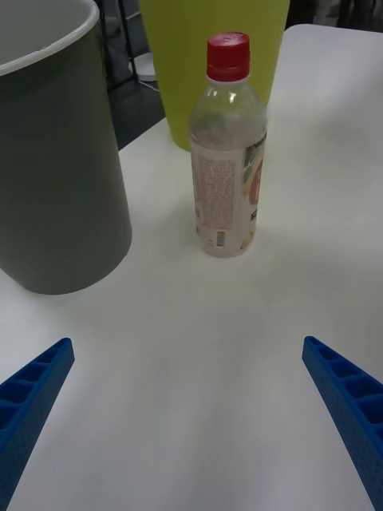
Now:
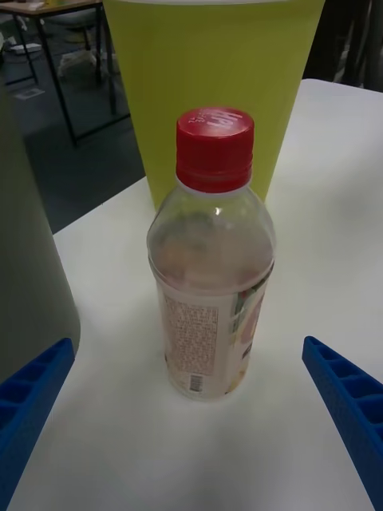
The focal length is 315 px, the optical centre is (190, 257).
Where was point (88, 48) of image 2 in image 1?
hidden
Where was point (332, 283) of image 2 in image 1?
[316, 182]
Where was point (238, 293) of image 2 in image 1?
[246, 148]
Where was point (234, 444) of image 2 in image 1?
[249, 278]
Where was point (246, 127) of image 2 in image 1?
[245, 40]
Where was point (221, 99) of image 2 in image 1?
hidden
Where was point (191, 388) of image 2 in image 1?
[217, 244]
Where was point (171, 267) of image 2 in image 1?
[206, 135]
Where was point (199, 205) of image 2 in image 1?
[221, 92]
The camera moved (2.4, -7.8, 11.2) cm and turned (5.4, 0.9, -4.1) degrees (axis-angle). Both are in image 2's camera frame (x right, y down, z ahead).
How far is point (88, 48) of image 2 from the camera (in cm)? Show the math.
Match in image 1: hidden, so can't triangulate
Depth by eye: about 287.9 cm
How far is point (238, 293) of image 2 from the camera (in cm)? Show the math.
Match in image 1: (246, 148)
Lens distortion: small
Corrected for the turn = (246, 148) rotated by (-5.4, -0.9, 4.1) degrees = (246, 184)
Parallax in y = 184 - 293 = -109 px
Pixels from centre = 184 - 257 = -73 px
Depth = (focal length * move down - pixels from centre * move ahead) / parallax = (315 * (-7.8) - (-73) * 11.2) / (-109) = (-2457 - (-817.6)) / (-109) = -1639.4 / (-109) = 15.0 cm
